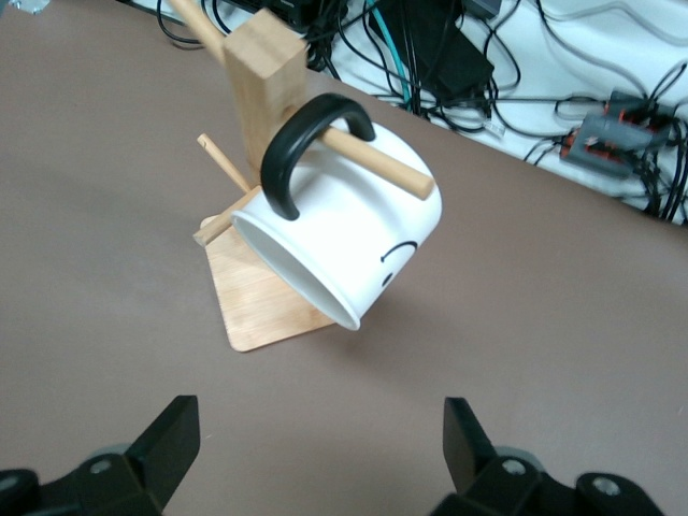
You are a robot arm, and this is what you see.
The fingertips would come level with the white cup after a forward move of 5 centimeters.
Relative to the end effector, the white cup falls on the right.
